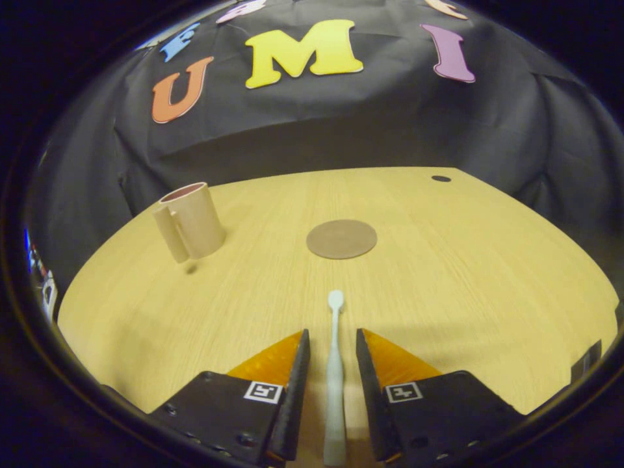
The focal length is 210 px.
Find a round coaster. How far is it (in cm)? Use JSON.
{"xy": [344, 238], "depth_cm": 28.4}
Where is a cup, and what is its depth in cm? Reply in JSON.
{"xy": [191, 228], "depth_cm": 22.4}
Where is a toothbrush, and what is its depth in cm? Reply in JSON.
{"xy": [335, 385], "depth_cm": 10.7}
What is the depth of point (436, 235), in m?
0.275
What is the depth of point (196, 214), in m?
0.223
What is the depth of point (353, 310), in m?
0.176
